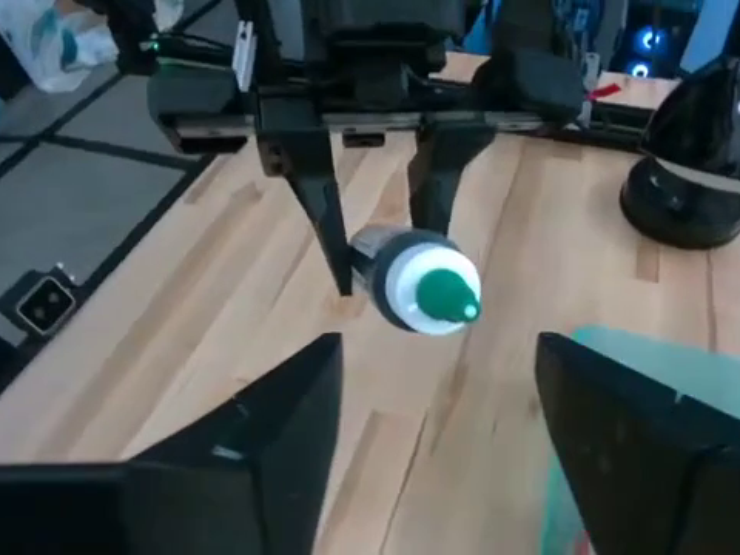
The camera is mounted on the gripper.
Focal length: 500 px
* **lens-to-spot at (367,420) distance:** 41.6 cm
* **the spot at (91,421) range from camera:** 44.0 cm
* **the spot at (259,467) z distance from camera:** 6.0 cm
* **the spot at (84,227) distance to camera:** 196.4 cm
